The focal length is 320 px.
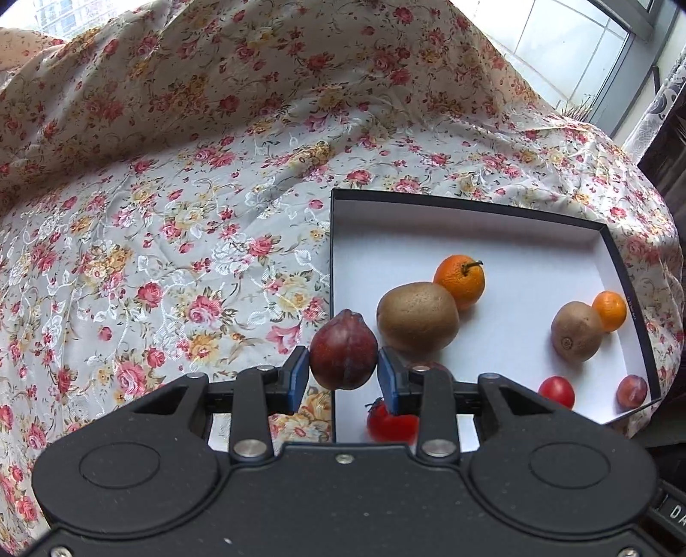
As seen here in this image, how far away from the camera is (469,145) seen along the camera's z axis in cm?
39.3

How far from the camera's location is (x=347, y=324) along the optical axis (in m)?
0.14

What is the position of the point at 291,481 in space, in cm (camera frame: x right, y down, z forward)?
(-1.0, 3.8, 5.1)

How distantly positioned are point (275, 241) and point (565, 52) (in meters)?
1.76

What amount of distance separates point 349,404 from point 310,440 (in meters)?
0.04

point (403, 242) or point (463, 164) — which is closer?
point (403, 242)

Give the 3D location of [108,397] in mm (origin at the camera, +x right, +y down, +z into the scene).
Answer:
(-184, 92, 185)

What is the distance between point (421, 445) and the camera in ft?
0.20

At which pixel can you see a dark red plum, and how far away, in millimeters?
(343, 351), 134 millimeters

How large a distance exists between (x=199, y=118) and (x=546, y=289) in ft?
1.45

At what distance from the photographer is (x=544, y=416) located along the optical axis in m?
0.06

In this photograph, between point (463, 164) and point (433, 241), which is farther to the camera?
point (463, 164)

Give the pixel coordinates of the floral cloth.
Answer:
(180, 256)

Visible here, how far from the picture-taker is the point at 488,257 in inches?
11.21

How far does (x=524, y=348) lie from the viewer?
241 millimetres

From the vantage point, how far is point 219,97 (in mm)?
318

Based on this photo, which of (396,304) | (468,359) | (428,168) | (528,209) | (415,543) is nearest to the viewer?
(415,543)

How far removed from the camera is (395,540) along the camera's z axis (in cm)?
3.7

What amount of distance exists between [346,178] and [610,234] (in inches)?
12.43
